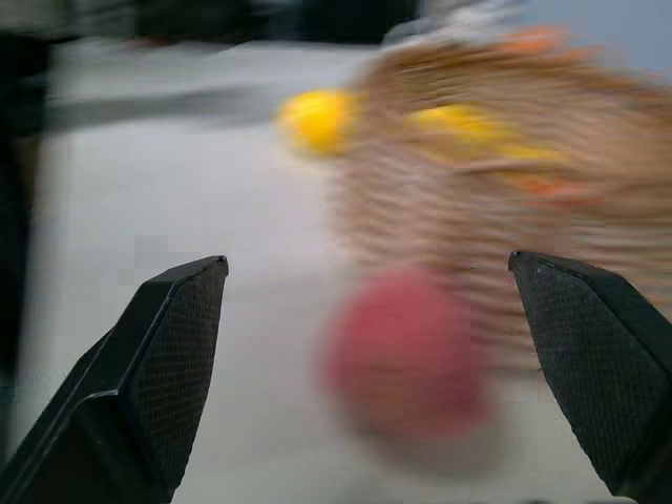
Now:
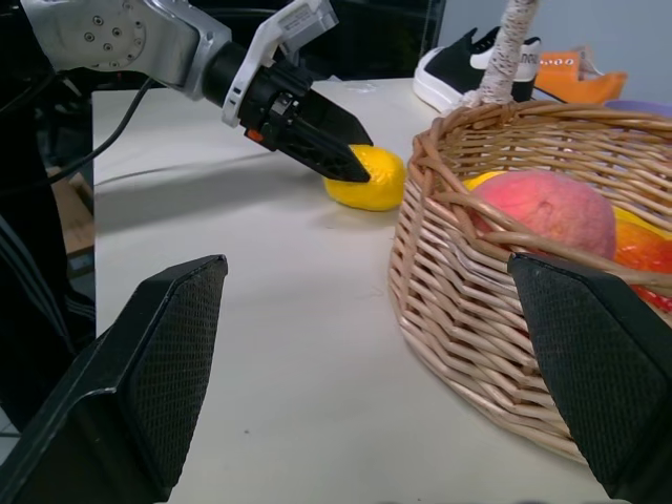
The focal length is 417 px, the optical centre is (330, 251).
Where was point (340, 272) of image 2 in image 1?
[286, 201]
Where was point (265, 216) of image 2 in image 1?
[219, 152]
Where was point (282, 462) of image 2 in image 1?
hidden
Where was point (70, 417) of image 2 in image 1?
on the gripper
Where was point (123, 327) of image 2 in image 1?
on the gripper
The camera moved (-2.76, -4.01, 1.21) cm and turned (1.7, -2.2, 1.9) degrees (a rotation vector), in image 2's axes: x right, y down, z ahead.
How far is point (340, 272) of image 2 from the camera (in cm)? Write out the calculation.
Same point in image 1: (286, 201)
Lens distortion: small
With the camera's turn undone = (286, 201) rotated by (-1.7, 2.2, -1.9) degrees = (301, 215)
Parallax in y = 215 - 272 = -57 px
Pixels from centre = 215 - 251 = -36 px
Depth = (focal length × move down - pixels from centre × move ahead) / parallax = (417 × (-4.01) - (-36) × 1.21) / (-57) = (-1672.17 - (-43.56)) / (-57) = -1628.61 / (-57) = 28.6 cm
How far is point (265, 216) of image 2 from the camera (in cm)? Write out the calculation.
Same point in image 1: (219, 152)
Lens distortion: small
With the camera's turn undone = (219, 152) rotated by (-1.7, 2.2, -1.9) degrees = (234, 169)
Parallax in y = 169 - 216 = -47 px
Pixels from centre = 169 - 251 = -82 px
Depth = (focal length × move down - pixels from centre × move ahead) / parallax = (417 × (-4.01) - (-82) × 1.21) / (-47) = (-1672.17 - (-99.22)) / (-47) = -1572.95 / (-47) = 33.5 cm
